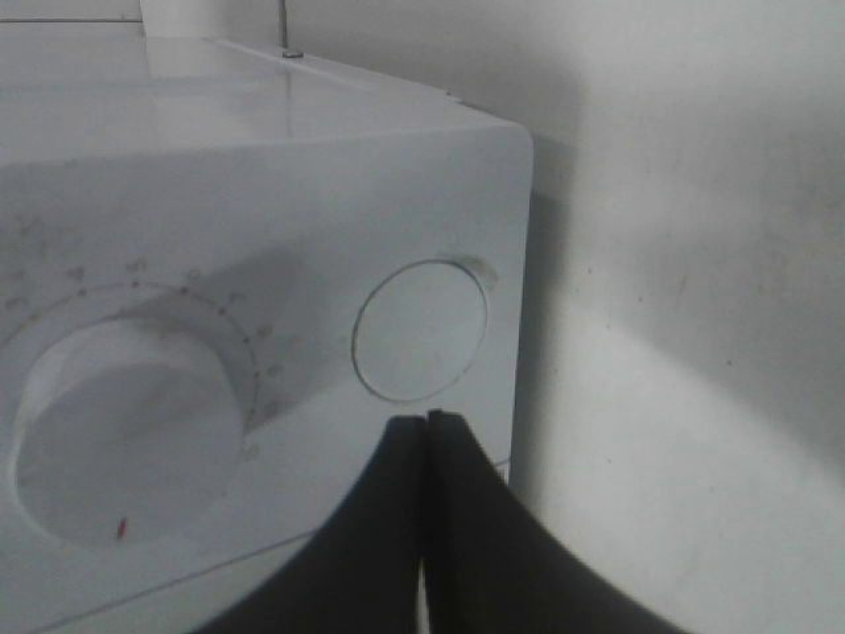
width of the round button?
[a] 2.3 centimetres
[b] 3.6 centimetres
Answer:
[b]
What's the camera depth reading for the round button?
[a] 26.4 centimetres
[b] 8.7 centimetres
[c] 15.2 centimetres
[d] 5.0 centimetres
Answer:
[c]
